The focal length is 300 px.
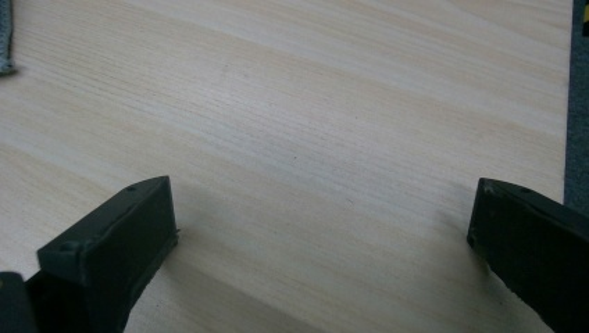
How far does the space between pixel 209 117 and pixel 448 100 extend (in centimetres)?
9.4

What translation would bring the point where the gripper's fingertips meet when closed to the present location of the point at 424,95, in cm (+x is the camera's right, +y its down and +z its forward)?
(4.3, -3.5, 0.8)

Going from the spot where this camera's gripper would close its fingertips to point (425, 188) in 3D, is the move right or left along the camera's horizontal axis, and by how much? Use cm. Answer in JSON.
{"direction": "right", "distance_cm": 3.7}

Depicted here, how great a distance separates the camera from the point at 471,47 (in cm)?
13.1

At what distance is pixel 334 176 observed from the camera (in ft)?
0.348

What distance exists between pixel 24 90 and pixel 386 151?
146mm

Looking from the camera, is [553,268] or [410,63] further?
[410,63]

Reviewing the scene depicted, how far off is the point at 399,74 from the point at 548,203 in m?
0.076

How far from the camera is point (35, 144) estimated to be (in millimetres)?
112

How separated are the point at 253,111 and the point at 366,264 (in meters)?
0.069

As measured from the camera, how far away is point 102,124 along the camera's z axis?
11.6 cm

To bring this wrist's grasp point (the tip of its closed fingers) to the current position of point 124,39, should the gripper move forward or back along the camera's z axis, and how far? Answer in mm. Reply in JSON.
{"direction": "forward", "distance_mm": 22}

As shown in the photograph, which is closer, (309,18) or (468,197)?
(468,197)

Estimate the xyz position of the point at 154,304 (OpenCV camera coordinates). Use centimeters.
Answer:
(-4.1, 4.1, 8.9)

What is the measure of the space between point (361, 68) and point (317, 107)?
2.8cm

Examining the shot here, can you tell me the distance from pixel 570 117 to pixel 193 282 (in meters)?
0.151

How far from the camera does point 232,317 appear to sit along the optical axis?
8.7 cm

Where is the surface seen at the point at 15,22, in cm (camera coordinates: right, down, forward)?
(-12.8, -6.6, 13.9)

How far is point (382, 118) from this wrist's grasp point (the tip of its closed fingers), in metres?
0.036

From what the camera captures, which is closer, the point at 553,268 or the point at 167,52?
the point at 553,268

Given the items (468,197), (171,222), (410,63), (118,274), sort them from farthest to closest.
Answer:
1. (410,63)
2. (468,197)
3. (171,222)
4. (118,274)

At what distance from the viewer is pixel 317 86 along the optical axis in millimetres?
123

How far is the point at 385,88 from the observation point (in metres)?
0.122

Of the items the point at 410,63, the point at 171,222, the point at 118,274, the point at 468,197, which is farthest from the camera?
the point at 410,63

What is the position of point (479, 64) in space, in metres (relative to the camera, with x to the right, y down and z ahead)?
(0.079, -0.043, 0.127)

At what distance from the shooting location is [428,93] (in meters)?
0.121

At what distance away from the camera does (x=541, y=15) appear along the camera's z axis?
140 mm
